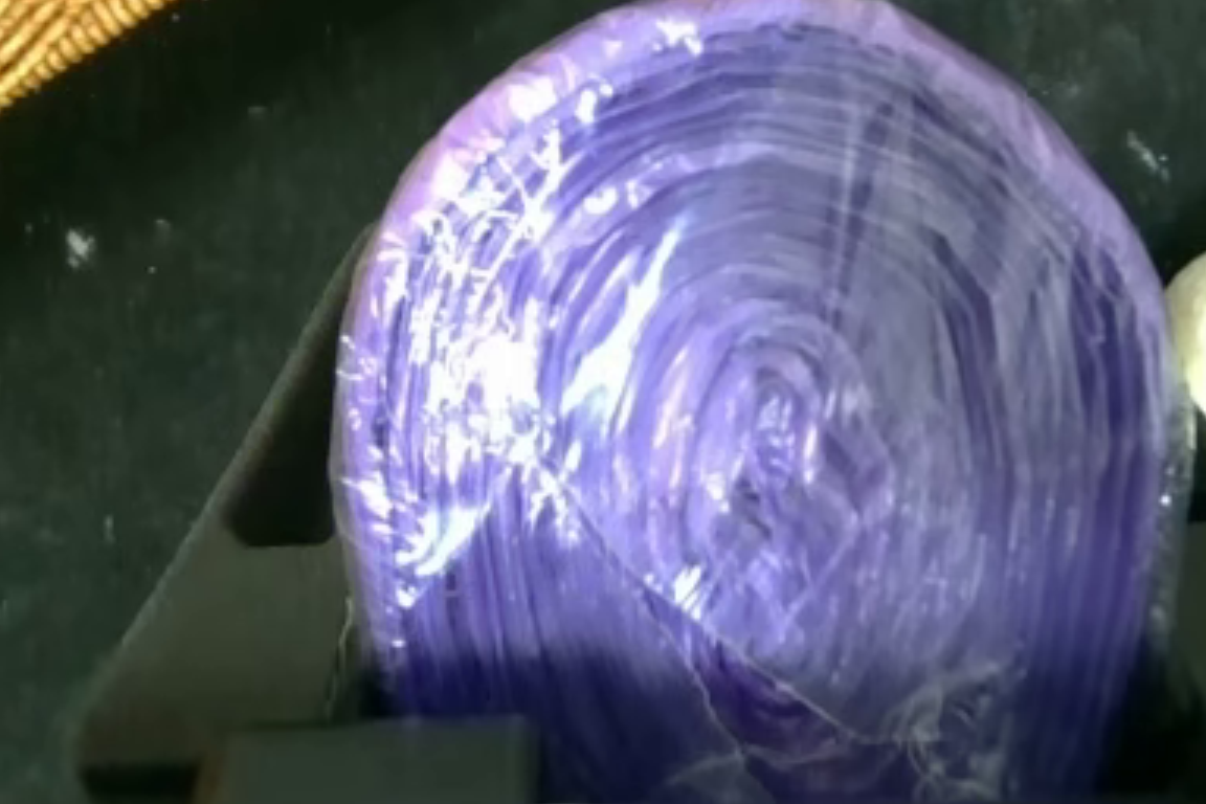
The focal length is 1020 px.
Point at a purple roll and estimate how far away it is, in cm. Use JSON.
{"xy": [761, 450], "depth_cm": 6.9}
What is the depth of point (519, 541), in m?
0.069
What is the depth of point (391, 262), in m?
0.070
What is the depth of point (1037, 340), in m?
0.069
